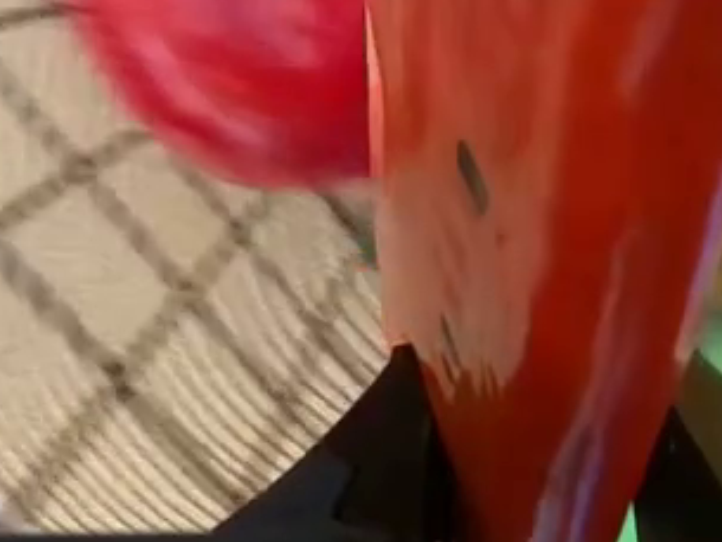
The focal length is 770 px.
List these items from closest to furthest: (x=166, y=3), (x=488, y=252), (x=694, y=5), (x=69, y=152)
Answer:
(x=694, y=5) < (x=488, y=252) < (x=166, y=3) < (x=69, y=152)

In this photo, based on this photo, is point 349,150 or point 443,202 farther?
point 349,150

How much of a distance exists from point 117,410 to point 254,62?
131mm

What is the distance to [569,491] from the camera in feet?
0.224

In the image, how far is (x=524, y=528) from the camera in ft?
0.240

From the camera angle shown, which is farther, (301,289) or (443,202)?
(301,289)

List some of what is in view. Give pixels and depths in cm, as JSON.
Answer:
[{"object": "watermelon slice", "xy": [574, 173], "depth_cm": 5.5}]

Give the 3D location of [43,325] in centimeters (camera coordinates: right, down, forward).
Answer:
(-8.5, 1.4, 21.5)

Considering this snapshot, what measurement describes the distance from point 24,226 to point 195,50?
98 mm

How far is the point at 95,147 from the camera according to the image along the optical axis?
0.196 m

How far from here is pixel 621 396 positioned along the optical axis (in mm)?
62

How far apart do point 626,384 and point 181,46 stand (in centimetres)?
9.7

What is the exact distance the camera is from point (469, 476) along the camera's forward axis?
0.259 ft

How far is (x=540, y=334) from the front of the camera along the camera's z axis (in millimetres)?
63

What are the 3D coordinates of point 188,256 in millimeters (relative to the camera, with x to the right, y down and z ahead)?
(-45, -4, 206)

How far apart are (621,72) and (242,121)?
9.3 cm

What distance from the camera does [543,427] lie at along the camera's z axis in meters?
0.067

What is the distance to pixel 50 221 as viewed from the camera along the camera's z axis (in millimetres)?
203
